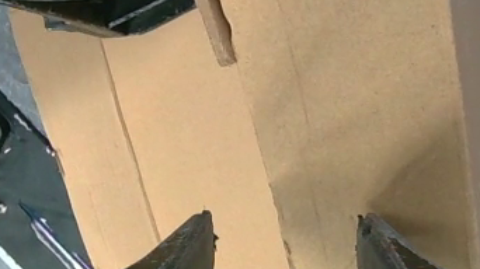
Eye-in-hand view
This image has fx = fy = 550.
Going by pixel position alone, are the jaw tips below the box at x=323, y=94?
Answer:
Yes.
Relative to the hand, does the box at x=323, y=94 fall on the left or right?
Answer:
Right for the box at x=323, y=94.
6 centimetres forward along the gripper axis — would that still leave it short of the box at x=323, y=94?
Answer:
No
